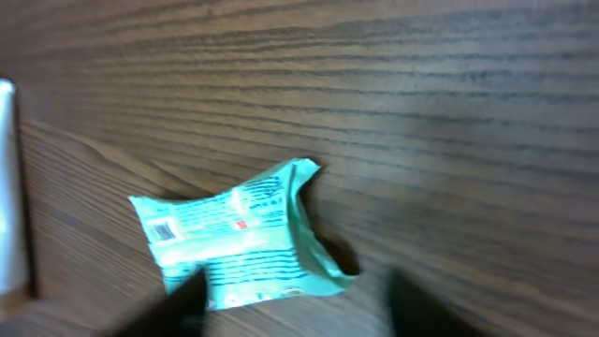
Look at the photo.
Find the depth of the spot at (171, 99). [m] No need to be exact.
0.20 meters
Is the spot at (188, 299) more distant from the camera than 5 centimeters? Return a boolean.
True
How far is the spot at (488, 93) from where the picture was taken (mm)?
130 millimeters
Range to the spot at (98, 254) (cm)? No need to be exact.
25 centimeters
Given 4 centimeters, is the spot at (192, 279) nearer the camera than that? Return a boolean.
False
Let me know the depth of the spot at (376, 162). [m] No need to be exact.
0.15 meters
